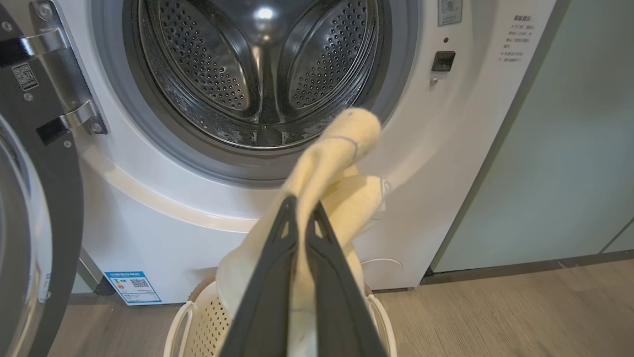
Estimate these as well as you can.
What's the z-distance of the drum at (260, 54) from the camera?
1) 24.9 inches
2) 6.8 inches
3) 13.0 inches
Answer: 3) 13.0 inches
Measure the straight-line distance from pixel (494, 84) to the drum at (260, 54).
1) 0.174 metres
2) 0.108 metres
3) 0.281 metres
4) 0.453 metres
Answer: 3) 0.281 metres
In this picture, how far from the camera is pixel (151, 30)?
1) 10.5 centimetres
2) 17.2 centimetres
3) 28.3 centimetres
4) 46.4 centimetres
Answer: 3) 28.3 centimetres
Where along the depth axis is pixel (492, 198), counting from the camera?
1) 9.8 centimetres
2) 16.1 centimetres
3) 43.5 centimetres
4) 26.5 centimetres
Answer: 3) 43.5 centimetres
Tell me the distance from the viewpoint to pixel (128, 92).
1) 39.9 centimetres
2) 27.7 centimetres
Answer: 2) 27.7 centimetres
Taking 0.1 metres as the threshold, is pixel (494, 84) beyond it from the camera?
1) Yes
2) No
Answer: 1) Yes
